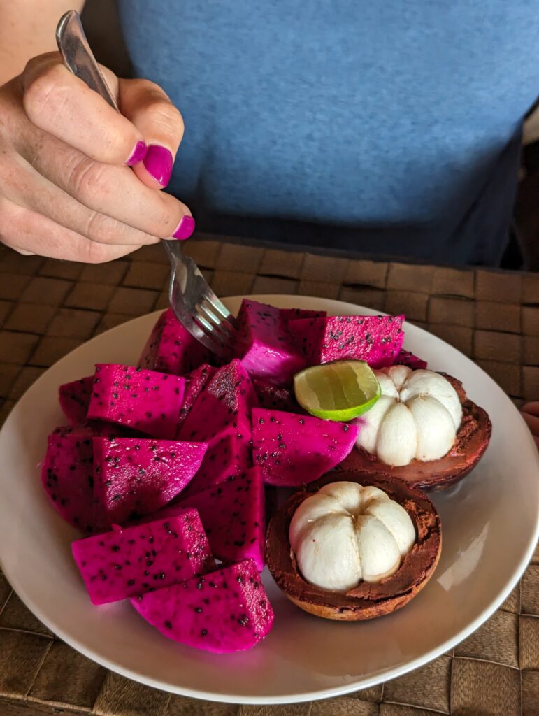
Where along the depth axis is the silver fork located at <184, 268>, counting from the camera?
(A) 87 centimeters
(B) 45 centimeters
(B)

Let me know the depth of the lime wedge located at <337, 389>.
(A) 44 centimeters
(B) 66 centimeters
(A)

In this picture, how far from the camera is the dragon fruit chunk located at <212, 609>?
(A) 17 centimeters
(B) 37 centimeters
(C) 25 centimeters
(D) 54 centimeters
(B)

